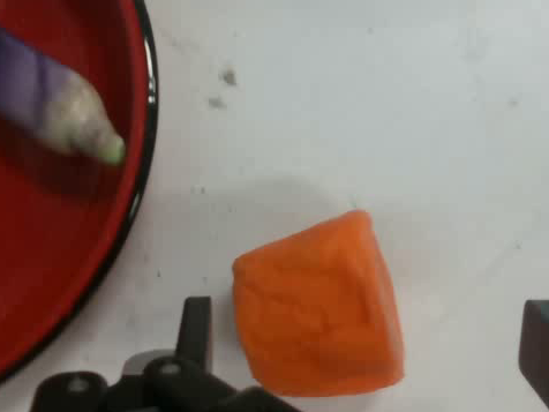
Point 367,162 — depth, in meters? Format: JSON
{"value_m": 0.279}

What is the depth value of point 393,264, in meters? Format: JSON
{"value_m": 0.273}

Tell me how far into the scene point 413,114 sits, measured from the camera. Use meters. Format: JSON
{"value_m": 0.281}

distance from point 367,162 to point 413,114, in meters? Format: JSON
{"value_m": 0.027}

